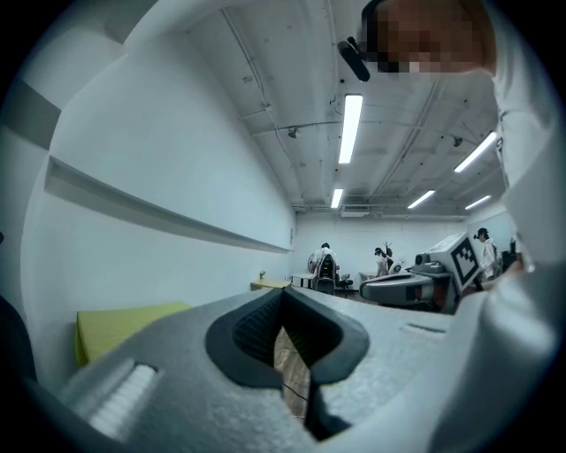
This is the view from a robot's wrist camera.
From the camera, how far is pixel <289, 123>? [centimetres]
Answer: roughly 180.6 cm
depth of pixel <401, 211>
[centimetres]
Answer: roughly 381.0 cm
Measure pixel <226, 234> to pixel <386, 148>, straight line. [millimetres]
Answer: roughly 3298 mm
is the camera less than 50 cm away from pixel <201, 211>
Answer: no
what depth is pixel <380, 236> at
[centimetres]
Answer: roughly 407.3 cm
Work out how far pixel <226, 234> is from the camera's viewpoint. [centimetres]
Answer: roughly 161.1 cm
